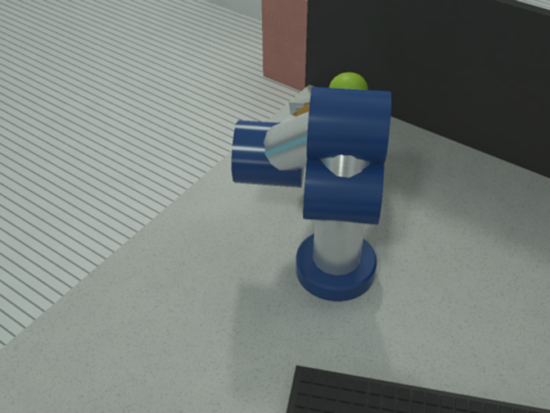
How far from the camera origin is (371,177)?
0.887 meters

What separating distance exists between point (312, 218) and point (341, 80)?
363 mm

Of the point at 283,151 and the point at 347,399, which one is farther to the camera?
the point at 283,151

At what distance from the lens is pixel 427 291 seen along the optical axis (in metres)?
1.034

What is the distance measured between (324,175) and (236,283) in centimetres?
25.8

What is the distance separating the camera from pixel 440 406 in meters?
0.878

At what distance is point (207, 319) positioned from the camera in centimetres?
99.8

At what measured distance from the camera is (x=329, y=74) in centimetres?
138.5

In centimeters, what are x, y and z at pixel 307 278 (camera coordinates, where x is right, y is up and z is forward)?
(4.9, -11.0, 101.2)

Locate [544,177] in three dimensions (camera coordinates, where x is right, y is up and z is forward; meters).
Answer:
(0.497, 0.054, 1.220)

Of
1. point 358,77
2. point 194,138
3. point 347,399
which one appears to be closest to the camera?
point 347,399

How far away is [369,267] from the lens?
1023 mm

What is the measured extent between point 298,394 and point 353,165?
31.7 centimetres

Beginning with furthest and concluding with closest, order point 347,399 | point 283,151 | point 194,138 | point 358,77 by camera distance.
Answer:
1. point 194,138
2. point 358,77
3. point 283,151
4. point 347,399

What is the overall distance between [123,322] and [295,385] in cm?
28.2

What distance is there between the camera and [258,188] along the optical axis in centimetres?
120.2

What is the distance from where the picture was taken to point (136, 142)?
244.1 cm

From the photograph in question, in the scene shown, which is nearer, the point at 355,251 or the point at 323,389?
the point at 323,389

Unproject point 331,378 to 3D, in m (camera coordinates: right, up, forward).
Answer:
(0.078, -0.235, 0.907)

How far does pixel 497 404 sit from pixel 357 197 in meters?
0.331

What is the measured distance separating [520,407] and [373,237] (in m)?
0.358

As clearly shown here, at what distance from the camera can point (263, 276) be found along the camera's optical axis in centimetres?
105.6

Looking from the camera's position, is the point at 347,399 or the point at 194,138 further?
the point at 194,138
